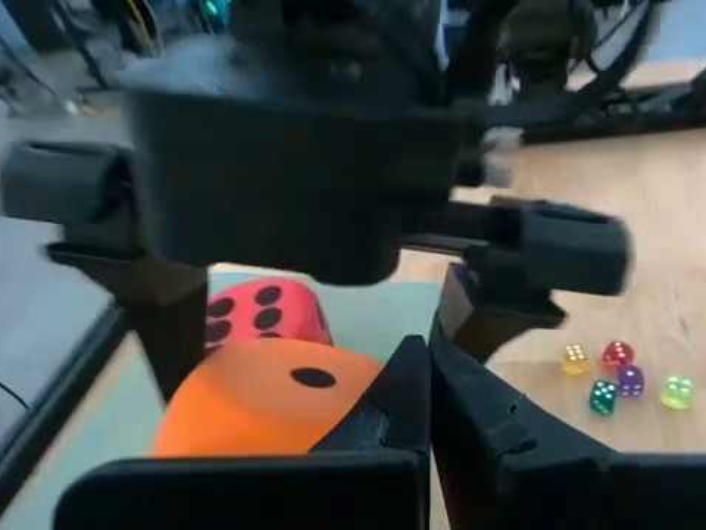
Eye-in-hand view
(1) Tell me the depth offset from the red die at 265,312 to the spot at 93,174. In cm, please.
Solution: -13.4
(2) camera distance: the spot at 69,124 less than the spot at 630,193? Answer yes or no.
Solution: no
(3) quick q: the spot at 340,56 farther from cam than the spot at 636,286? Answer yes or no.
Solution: no
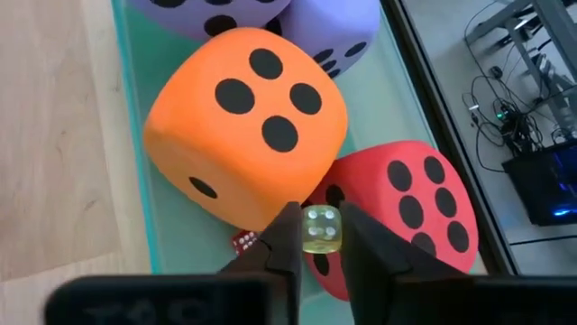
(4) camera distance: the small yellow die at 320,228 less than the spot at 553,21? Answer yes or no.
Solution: yes
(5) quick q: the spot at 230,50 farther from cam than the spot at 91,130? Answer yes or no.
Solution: no
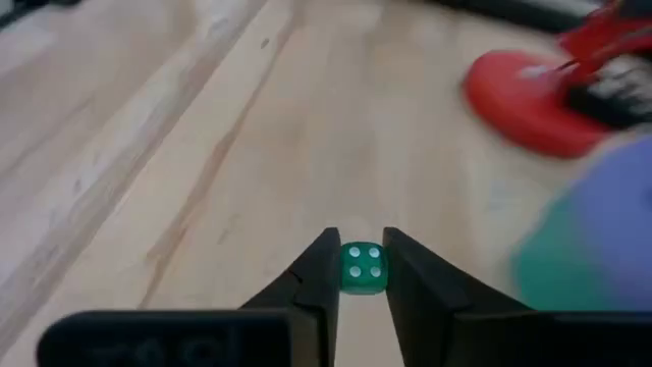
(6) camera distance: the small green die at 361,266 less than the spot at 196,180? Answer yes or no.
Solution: yes
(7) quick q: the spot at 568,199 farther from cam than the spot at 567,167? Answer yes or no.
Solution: no
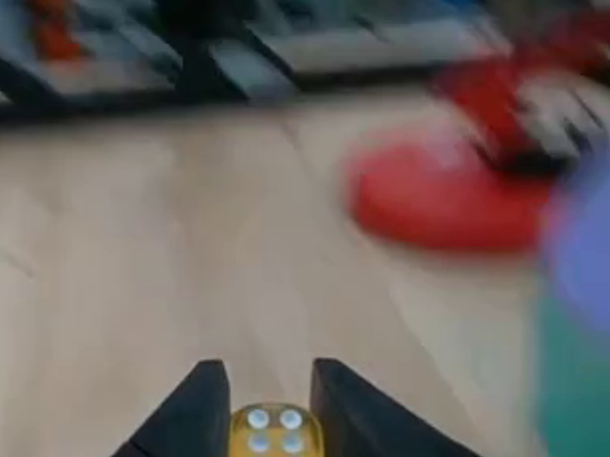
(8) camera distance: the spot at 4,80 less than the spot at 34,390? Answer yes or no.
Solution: no
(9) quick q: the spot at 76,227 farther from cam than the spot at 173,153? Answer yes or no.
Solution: no
